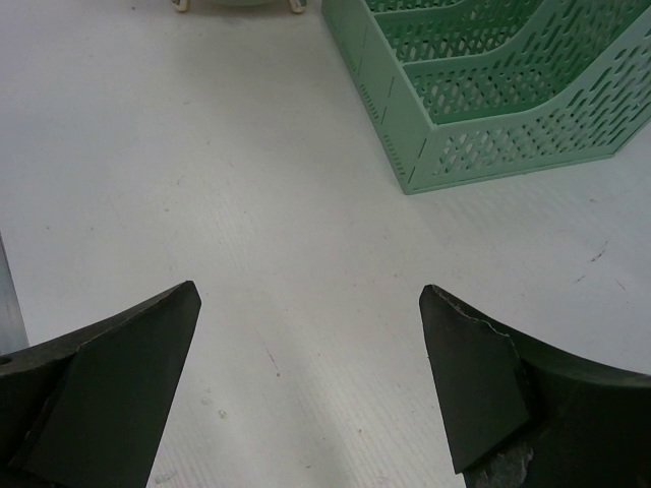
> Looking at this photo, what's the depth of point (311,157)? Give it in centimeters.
Close to 41.4 centimeters.
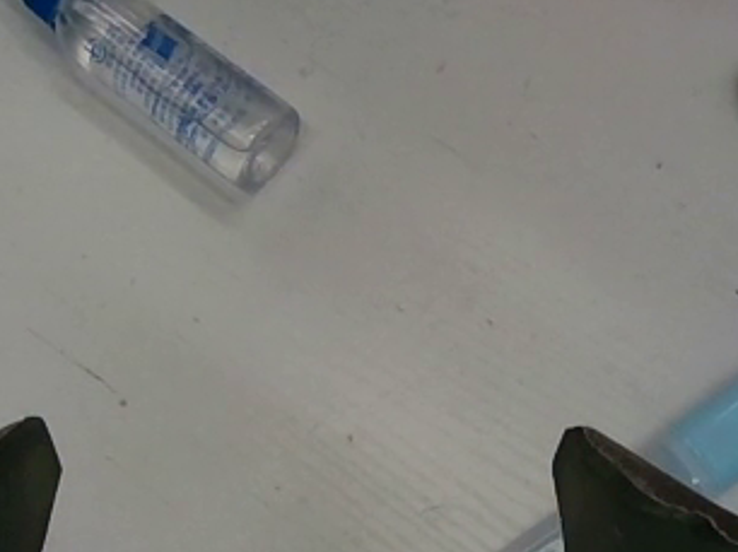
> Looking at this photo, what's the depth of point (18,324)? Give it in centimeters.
Close to 30.4 centimeters.
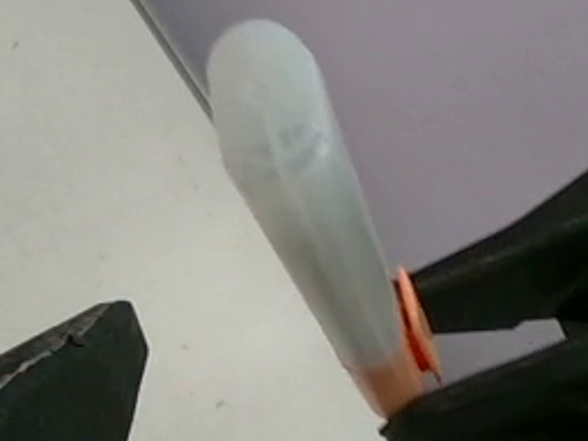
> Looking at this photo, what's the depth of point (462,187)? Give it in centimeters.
Close to 64.8 centimeters.
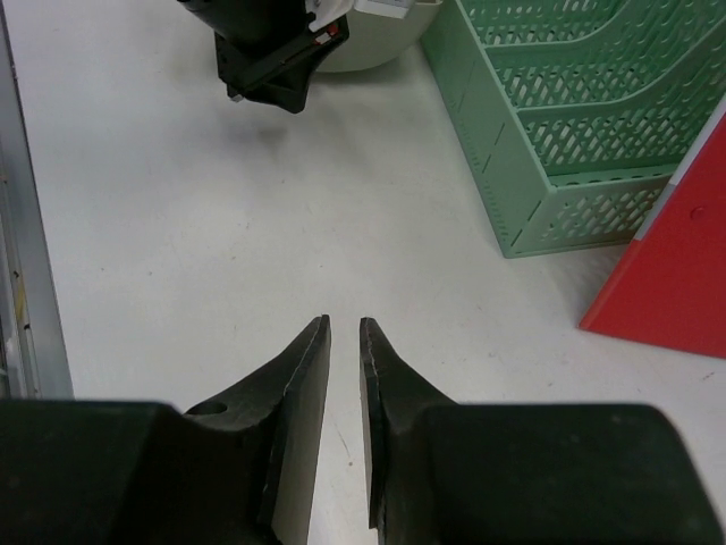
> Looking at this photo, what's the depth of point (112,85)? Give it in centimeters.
Close to 45.6 centimeters.
